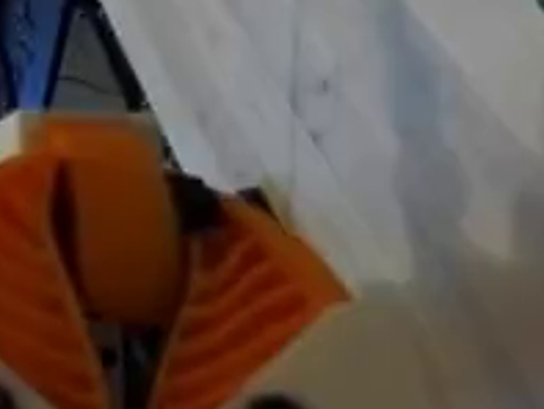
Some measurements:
is the spot at [512, 147] closer than 0.2 m to the camera
Format: JSON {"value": false}
Farther one, the spot at [503, 272] or the spot at [349, 95]? Format: JSON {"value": "spot at [349, 95]"}
Tell me how far into the scene the spot at [421, 156] sits, measured from the camera. Use metres. Format: JSON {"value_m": 0.375}
What distance separates the spot at [528, 308] from the camera, in metres? Format: JSON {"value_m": 0.333}
